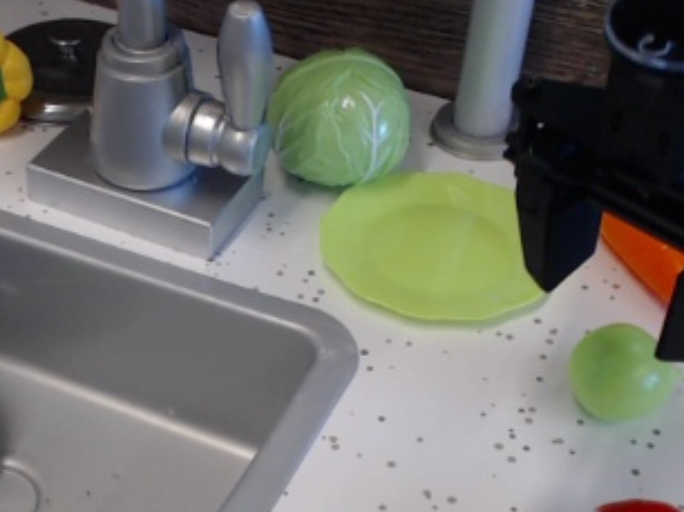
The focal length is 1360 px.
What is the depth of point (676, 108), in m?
0.374
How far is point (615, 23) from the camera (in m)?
0.371
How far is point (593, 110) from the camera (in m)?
0.417
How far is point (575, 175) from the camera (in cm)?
42.9
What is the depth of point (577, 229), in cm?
45.7
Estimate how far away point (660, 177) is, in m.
0.394
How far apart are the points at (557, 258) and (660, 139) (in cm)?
7.8
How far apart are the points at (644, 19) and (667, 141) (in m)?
0.037
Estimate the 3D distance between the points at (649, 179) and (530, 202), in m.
0.049
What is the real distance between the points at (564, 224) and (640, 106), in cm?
6.8
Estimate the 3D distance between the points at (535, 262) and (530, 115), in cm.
5.1
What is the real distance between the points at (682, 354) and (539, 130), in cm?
8.5
